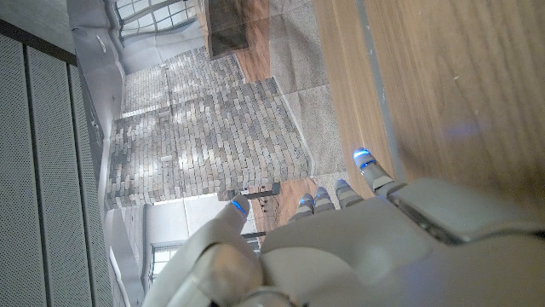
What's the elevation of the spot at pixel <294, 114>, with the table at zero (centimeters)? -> 9.9 centimeters
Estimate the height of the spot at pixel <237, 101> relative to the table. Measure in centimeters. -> 25.7 centimeters
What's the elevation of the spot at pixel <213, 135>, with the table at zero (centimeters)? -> 35.2 centimeters
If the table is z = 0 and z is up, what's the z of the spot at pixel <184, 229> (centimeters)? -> 51.2 centimeters
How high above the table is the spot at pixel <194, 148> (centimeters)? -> 42.3 centimeters
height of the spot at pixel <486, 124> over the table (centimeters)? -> 0.0 centimeters
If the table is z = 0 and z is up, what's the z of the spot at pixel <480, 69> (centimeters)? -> 0.0 centimeters
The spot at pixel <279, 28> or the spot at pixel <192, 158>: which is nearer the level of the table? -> the spot at pixel <279, 28>
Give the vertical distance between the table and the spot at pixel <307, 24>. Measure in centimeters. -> 1.8 centimeters
